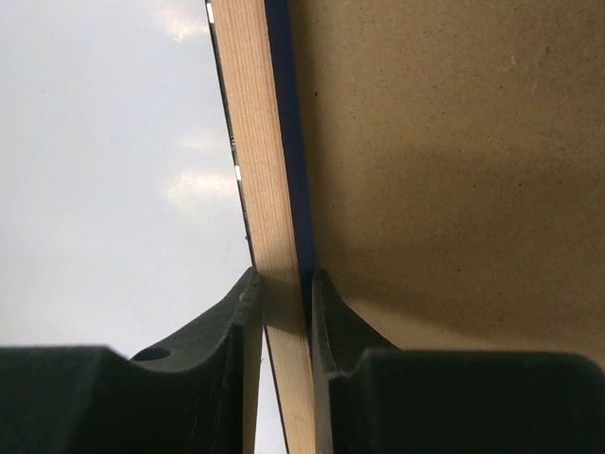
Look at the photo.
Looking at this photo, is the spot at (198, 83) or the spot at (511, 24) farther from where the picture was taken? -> spot at (198, 83)
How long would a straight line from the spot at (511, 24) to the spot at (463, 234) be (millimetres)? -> 60
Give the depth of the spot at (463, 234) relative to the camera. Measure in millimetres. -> 129
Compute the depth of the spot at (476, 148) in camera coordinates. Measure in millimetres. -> 118
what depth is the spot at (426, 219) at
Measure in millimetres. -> 131
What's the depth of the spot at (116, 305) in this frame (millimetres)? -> 199
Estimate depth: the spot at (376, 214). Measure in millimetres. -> 134
